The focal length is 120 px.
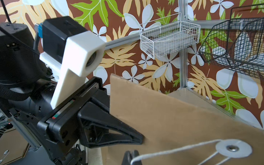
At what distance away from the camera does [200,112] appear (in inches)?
3.92

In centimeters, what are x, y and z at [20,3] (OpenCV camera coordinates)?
(-43.9, -28.8, 48.3)

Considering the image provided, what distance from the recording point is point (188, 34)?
25.49 inches

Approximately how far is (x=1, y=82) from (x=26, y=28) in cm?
7.2

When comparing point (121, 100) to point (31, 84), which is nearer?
point (121, 100)

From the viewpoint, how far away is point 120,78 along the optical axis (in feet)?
0.37

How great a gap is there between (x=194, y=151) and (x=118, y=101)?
0.09 m

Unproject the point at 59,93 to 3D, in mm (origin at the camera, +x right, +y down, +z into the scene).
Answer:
(-78, 11, 128)

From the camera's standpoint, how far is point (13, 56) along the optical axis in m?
0.14

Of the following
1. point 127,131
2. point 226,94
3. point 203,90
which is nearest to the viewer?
point 127,131

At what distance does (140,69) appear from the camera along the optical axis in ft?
2.54

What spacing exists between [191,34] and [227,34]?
0.554 feet

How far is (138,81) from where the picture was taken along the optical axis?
2.636 ft

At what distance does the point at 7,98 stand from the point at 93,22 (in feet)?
1.67

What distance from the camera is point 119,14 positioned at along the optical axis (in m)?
0.62

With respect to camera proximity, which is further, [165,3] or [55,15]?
[165,3]

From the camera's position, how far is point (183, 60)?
2.740 ft
